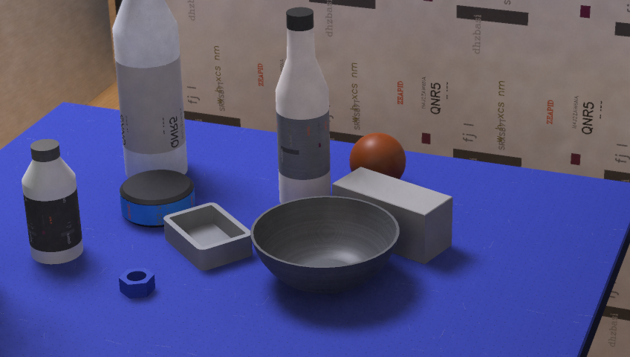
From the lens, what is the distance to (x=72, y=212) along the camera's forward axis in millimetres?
1544

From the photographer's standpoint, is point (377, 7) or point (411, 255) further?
point (377, 7)

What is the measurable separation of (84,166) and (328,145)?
32.9 cm

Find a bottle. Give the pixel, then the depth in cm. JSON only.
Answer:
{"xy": [302, 114], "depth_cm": 159.9}

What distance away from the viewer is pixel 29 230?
61.16 inches

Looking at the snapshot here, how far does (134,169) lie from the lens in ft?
5.651

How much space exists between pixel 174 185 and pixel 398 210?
0.273 meters

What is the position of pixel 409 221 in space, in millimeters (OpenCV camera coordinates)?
(101, 45, 1527)

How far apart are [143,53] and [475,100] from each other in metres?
0.572

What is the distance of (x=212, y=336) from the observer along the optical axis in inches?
55.96

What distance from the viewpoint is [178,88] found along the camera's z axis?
169.4cm

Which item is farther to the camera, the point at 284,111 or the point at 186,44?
the point at 186,44

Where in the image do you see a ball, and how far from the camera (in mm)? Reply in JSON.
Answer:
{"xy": [379, 155], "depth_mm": 1657}

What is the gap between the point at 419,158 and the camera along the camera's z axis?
5.804 ft

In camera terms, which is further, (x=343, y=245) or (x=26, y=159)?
(x=26, y=159)

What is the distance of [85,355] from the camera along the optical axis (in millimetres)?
1396

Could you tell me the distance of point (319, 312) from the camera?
145.8 centimetres

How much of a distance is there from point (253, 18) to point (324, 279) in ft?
2.469

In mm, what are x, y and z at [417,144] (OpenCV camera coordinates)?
(149, -49, 2095)
